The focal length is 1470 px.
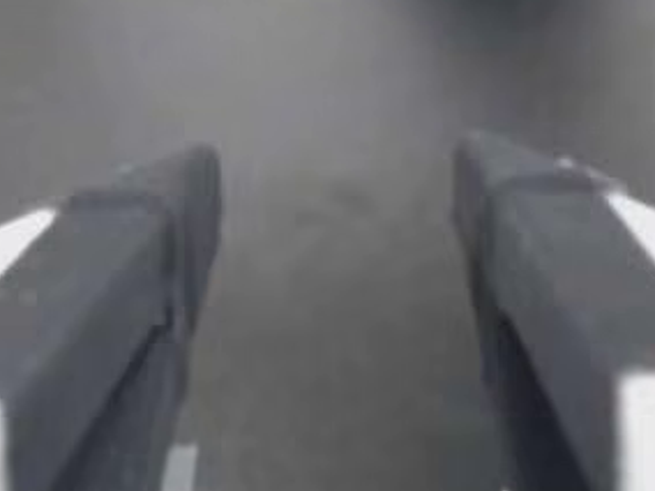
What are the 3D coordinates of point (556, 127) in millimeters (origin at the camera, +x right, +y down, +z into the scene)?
(81, -42, 522)

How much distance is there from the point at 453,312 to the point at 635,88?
0.119m

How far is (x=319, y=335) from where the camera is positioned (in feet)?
1.554

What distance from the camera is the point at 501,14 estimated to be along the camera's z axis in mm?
574

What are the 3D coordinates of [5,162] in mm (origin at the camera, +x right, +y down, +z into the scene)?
(-125, -32, 568)

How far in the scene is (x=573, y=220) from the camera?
96mm

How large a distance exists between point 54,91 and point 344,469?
23.6 cm

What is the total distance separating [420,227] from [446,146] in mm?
41

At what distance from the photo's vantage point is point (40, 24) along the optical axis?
633 mm

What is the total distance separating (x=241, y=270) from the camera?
50.2 cm

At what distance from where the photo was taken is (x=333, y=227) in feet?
1.667

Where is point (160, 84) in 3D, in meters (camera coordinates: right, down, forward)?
(-0.067, -0.065, 0.586)

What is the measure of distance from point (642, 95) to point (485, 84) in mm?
58

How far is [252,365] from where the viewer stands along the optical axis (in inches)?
18.52

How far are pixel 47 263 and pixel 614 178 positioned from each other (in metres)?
0.426

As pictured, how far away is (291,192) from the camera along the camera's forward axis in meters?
0.524

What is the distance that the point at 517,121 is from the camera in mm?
529

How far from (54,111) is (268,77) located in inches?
3.47
